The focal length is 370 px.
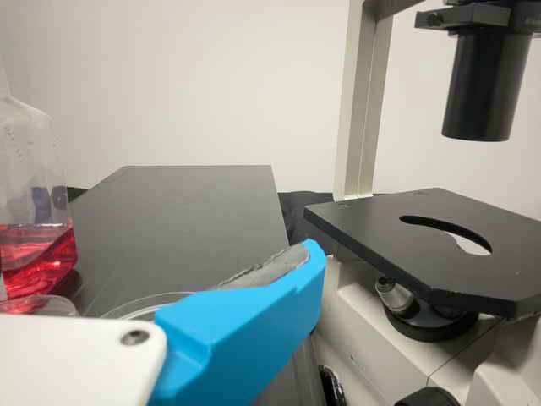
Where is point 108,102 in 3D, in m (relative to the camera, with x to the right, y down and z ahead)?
(-0.439, -0.269, 1.002)

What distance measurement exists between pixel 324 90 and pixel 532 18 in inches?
32.65

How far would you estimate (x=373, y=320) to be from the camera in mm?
333

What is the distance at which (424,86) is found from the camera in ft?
3.38

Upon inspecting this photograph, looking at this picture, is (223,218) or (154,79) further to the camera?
(154,79)

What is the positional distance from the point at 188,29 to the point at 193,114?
0.702 ft

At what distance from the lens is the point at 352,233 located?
0.965 feet

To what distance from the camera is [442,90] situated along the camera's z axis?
1038 millimetres

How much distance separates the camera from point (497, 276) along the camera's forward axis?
9.21 inches

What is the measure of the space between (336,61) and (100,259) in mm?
890

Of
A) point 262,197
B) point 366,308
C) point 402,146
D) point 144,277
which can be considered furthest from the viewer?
point 402,146

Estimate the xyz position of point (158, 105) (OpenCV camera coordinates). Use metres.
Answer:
(-0.309, -0.266, 1.013)

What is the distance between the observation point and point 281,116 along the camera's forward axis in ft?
3.44

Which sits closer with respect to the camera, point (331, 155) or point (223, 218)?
point (223, 218)

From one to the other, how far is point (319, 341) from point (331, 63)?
32.02 inches

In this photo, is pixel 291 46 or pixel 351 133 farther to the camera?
pixel 291 46

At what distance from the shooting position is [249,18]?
95.8cm

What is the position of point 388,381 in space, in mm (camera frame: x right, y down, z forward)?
(100, 152, 316)

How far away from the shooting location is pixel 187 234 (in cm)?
35.1

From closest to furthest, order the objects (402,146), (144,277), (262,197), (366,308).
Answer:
(144,277)
(366,308)
(262,197)
(402,146)

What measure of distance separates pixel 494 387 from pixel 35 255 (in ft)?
0.97

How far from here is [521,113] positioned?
107.1cm

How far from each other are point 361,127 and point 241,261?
0.20m
